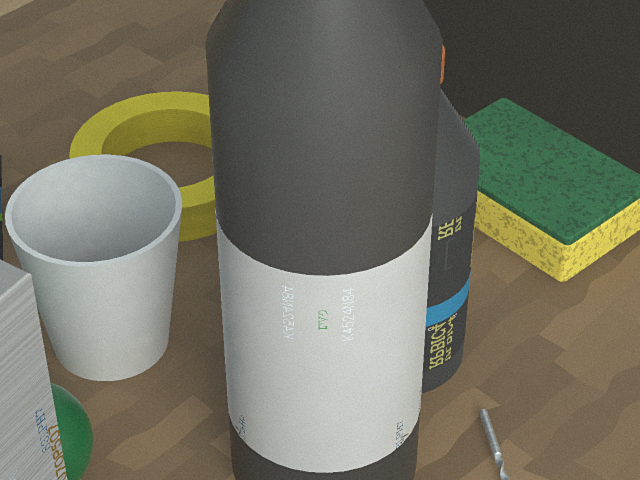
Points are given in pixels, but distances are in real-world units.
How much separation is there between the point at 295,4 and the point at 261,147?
0.06 m

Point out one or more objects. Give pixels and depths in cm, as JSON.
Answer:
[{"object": "sponge", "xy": [549, 191], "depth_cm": 79.2}]

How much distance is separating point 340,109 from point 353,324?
0.345ft

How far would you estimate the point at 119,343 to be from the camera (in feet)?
2.33

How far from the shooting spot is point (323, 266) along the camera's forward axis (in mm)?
555

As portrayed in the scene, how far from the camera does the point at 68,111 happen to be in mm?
906

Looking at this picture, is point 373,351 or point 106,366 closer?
point 373,351

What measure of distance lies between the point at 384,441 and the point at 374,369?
4.9 cm

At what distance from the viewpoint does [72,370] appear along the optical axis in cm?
73.2

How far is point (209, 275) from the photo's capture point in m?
0.79

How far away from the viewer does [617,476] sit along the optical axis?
26.89 inches

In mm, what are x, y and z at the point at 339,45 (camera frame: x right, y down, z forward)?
(7, -67, 503)

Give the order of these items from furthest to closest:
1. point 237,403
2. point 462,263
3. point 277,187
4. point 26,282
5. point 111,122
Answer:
point 111,122, point 462,263, point 237,403, point 277,187, point 26,282

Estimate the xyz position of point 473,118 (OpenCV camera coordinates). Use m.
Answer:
(0.089, -0.070, 0.844)

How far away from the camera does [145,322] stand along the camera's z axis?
0.71 m

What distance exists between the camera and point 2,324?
49.5cm

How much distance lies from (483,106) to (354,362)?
2.259 feet

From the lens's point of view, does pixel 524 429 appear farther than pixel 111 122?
No
